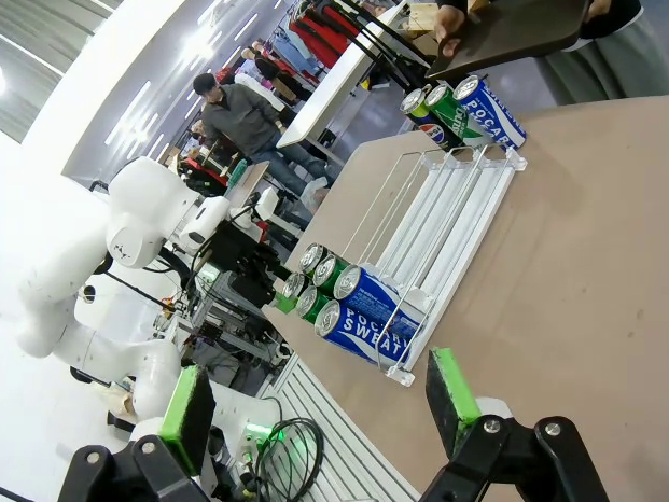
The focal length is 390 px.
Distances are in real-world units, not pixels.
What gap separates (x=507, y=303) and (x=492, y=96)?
12.15 inches

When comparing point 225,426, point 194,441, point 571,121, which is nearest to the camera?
point 194,441

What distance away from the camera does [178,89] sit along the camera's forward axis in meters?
4.226

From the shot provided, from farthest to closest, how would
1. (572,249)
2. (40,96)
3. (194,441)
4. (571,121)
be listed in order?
(40,96) → (571,121) → (572,249) → (194,441)

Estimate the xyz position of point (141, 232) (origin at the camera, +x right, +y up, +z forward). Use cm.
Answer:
(-28.6, 2.9, 53.4)

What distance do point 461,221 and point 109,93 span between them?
402.2 centimetres

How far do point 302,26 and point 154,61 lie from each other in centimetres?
174.6

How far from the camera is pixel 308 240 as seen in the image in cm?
109.9

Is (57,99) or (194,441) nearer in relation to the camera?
(194,441)

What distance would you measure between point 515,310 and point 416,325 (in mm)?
145

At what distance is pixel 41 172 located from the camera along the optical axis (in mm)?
3095

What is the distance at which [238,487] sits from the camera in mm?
918

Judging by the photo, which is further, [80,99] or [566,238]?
[80,99]

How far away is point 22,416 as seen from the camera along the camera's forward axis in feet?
7.790

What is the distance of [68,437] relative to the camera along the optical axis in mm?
2553

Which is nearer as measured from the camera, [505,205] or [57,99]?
[505,205]

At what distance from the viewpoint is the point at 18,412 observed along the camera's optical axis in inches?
93.45

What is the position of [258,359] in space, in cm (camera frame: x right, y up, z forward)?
(-63.8, -90.0, 314.1)

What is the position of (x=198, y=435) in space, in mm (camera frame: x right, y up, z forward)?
(-47, -63, 119)

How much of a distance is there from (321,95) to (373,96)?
2.588 meters

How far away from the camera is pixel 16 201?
115.01 inches

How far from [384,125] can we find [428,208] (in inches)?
129.88

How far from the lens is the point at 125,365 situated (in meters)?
0.835
